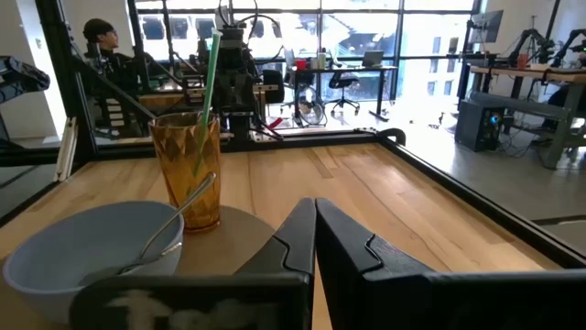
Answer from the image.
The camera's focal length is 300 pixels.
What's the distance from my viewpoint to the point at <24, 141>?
3.59m
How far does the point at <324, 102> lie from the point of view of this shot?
4.78m
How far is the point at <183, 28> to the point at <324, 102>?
2.34m
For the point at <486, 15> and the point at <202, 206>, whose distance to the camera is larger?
The point at <486, 15>
